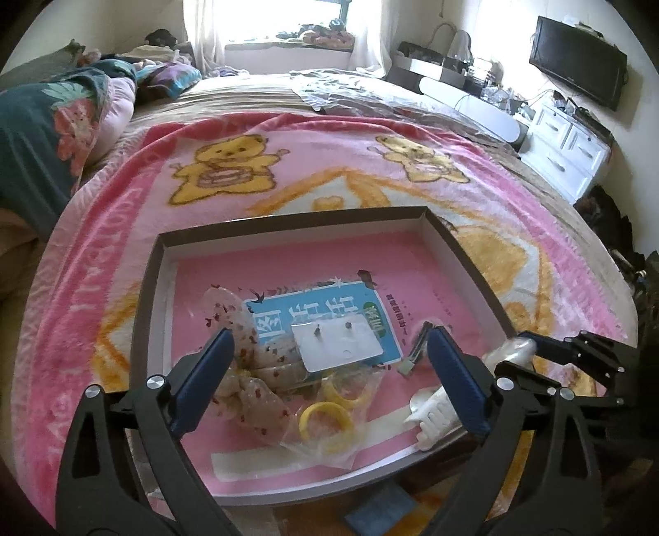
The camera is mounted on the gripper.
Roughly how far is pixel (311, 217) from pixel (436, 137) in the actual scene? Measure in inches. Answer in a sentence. The distance is about 22.1 in.
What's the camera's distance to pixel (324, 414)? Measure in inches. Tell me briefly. Around 5.6 in.
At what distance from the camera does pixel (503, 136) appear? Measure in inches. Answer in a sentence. I'd estimate 48.7 in.
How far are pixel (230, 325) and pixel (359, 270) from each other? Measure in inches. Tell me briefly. Approximately 5.5 in.
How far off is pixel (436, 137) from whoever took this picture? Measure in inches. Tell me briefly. Looks like 23.7 in.
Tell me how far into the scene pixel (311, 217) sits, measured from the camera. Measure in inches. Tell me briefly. Depth: 10.0 in.
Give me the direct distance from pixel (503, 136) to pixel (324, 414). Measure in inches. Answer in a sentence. I get 73.0 in.
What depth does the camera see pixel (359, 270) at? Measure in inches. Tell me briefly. Depth: 10.0 in.
